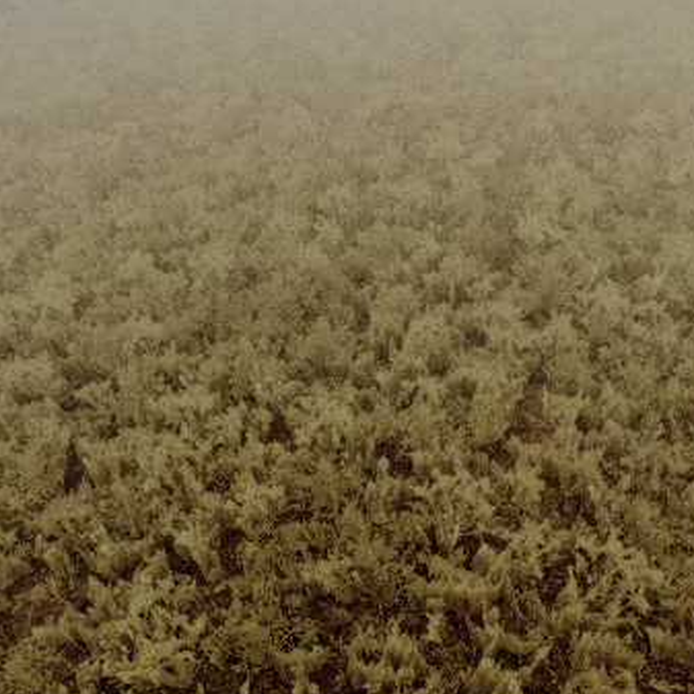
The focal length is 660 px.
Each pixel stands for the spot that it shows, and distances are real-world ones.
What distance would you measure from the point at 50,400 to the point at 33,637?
241 cm

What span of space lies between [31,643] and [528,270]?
5814 mm

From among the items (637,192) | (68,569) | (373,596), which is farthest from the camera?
(637,192)

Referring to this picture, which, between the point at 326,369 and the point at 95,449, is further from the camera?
the point at 326,369

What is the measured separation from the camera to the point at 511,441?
560 centimetres

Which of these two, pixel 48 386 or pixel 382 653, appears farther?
pixel 48 386

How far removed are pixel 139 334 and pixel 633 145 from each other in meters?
7.23

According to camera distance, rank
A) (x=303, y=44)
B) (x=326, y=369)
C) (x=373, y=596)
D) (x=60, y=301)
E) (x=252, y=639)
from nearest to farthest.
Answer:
(x=252, y=639) → (x=373, y=596) → (x=326, y=369) → (x=60, y=301) → (x=303, y=44)

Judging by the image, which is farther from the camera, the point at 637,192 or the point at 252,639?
the point at 637,192

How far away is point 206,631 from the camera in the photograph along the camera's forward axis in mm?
4821

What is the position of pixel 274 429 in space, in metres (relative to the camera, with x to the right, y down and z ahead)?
(-0.68, 0.77, 6.33)

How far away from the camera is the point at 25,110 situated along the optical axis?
47.0 feet

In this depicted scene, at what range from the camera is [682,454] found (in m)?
4.97

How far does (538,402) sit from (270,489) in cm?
261

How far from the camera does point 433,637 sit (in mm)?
4245

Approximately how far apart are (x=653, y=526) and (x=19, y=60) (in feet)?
69.8

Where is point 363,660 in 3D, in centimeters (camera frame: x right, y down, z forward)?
(12, 209, 450)

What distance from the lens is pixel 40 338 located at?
747 cm

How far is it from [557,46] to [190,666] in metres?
13.9

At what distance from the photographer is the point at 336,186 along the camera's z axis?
8967 millimetres

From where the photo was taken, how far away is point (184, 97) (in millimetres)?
13964

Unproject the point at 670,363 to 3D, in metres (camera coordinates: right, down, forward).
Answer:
(2.81, 0.13, 5.67)

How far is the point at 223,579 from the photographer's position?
202 inches
